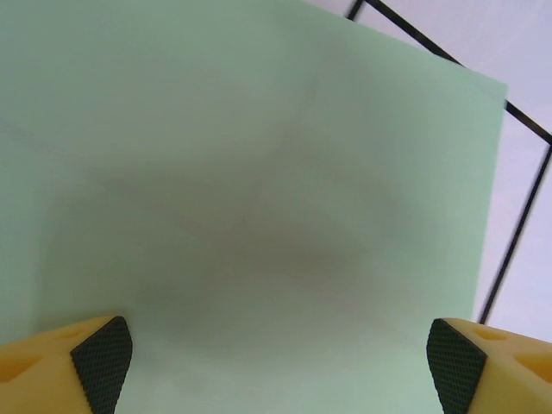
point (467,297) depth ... 5.0 inches
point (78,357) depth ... 2.8 inches
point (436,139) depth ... 4.9 inches
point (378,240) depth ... 4.6 inches
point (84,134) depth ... 3.8 inches
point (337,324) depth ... 4.4 inches
